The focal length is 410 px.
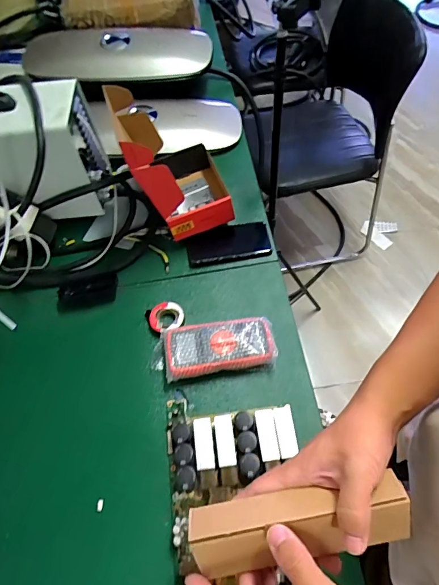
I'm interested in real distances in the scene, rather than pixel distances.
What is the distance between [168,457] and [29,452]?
0.243m

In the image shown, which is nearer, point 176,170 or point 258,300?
point 258,300

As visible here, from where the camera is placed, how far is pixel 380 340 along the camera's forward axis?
1.512 metres

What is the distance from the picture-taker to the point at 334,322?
1564 mm

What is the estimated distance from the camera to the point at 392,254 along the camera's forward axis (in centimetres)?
167.7

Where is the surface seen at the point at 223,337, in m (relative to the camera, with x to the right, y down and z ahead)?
(0.006, 0.075, 0.686)

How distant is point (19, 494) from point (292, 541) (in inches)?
20.13

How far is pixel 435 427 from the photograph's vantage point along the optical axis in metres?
0.362

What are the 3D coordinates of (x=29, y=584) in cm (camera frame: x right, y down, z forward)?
(-25.9, 39.8, 55.8)

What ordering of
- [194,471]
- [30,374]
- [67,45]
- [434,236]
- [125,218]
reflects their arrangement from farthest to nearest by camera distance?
1. [434,236]
2. [67,45]
3. [125,218]
4. [30,374]
5. [194,471]

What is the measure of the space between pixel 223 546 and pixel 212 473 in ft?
0.873

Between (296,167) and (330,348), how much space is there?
65.1 cm

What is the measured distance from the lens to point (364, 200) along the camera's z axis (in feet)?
5.885

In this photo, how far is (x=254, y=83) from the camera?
1.541 metres

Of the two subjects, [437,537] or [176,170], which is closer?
[437,537]

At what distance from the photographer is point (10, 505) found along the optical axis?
0.630 meters

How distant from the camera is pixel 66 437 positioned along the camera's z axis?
69.2 cm

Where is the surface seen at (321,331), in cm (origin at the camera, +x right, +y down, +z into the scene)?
(38.2, 14.8, 153.8)

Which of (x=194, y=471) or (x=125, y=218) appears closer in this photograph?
(x=194, y=471)

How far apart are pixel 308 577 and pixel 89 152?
0.782 m

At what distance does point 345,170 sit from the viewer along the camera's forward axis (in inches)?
52.89

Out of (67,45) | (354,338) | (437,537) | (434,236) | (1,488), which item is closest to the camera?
(437,537)

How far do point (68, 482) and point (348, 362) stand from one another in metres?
1.068
